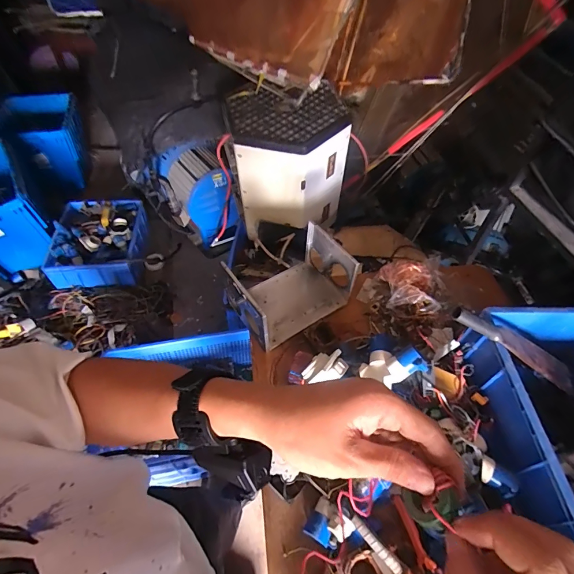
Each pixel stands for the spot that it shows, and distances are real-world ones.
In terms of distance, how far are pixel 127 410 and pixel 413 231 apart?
1.762 m

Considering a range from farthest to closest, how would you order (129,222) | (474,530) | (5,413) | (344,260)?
(129,222), (344,260), (5,413), (474,530)

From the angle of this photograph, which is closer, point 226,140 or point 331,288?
point 331,288

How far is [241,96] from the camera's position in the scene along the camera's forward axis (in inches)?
54.53

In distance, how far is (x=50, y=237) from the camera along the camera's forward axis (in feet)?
5.730

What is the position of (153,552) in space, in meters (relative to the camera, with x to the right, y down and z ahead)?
(-0.121, 0.241, 0.316)

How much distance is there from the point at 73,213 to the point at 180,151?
726mm

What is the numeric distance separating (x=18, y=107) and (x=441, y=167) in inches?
101.21

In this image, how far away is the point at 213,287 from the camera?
6.568ft

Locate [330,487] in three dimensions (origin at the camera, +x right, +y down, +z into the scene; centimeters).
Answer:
(8.7, 40.2, 70.2)

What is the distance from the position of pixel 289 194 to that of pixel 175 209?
2.634 ft

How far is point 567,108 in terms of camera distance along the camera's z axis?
890 millimetres

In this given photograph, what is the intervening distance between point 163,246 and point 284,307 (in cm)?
127.0

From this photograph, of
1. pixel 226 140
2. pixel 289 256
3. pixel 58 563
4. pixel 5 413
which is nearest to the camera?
pixel 58 563

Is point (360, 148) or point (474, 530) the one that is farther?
point (360, 148)

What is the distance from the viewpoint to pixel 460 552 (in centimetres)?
19.2

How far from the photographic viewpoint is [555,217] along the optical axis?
103.1cm

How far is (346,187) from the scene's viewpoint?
184.3 cm

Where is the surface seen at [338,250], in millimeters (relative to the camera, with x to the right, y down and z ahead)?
(148, -106, 1010)

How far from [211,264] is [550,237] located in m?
1.619

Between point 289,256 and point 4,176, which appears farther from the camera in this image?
point 4,176

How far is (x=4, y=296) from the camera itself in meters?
1.762

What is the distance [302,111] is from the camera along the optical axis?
1.384 m
